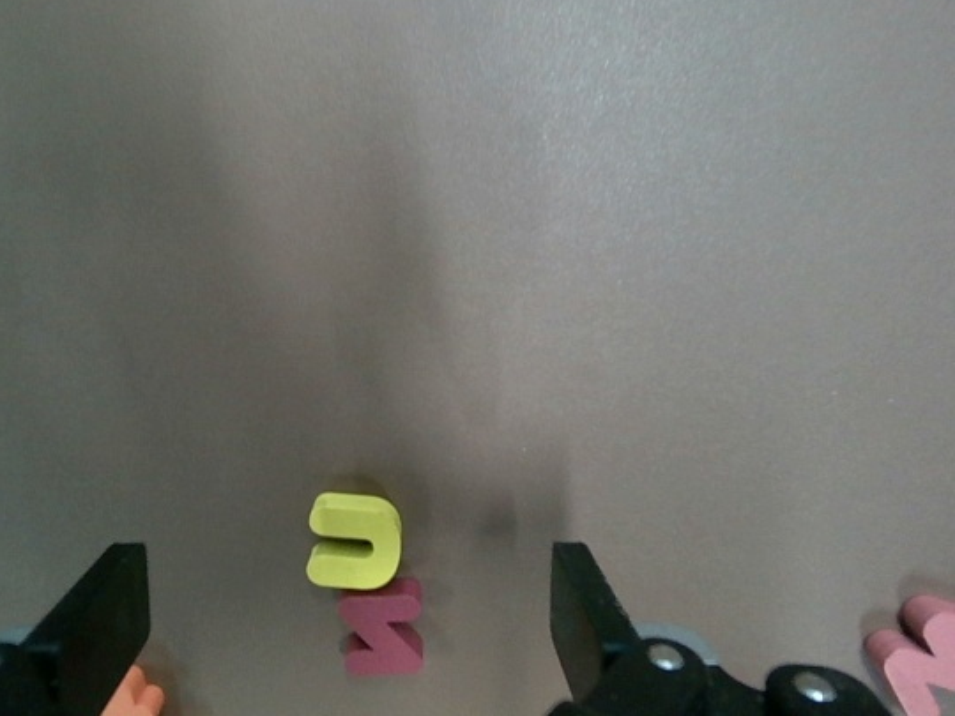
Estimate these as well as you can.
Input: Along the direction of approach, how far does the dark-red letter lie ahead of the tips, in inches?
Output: about 0.7 inches
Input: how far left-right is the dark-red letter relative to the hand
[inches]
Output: 0.3 inches right
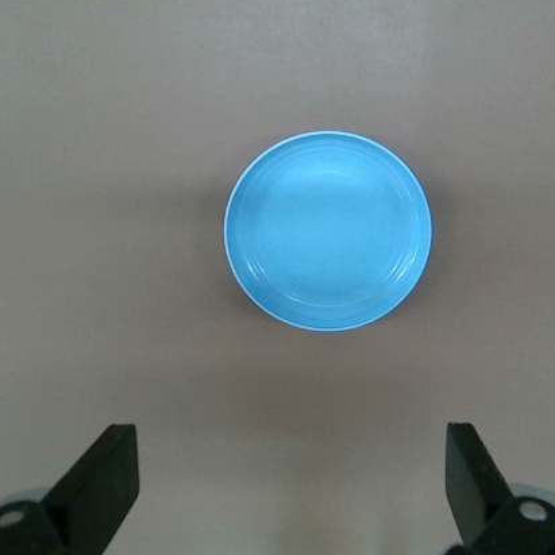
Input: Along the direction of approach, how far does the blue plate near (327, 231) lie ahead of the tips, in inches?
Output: about 14.1 inches
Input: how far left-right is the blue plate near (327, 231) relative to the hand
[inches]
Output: 0.4 inches right
